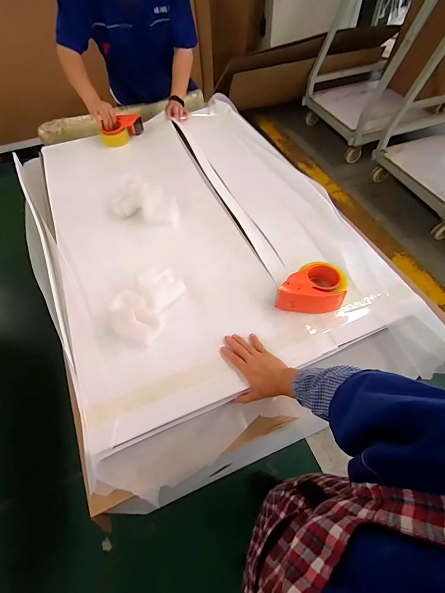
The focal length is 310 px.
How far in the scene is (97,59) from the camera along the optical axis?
1.492 meters

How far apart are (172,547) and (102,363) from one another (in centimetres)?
96.3

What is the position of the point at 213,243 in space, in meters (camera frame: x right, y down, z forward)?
(-0.027, -0.149, 0.879)

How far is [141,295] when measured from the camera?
68.3 centimetres

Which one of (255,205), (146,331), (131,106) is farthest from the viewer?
(131,106)

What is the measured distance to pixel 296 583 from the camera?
0.256 m

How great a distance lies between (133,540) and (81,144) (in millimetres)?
1533

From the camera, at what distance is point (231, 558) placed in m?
1.176

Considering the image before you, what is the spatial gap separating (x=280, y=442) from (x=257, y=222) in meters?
0.766

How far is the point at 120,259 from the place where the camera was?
841mm

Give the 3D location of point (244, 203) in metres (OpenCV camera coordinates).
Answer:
(0.066, -0.284, 0.962)

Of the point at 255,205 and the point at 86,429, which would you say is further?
the point at 255,205

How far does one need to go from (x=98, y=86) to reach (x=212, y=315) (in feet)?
4.950

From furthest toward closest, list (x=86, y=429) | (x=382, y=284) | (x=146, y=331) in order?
1. (x=382, y=284)
2. (x=146, y=331)
3. (x=86, y=429)

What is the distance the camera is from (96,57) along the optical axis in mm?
1486

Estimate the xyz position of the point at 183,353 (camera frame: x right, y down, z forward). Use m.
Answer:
(-0.087, 0.126, 0.694)

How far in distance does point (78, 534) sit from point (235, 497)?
2.024ft

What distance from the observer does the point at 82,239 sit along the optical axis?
89.8 cm

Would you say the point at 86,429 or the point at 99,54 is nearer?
the point at 86,429

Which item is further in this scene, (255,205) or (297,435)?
(297,435)

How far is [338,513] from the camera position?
29.0cm

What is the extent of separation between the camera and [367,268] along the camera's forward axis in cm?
80.2

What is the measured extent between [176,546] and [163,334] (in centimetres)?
99.8
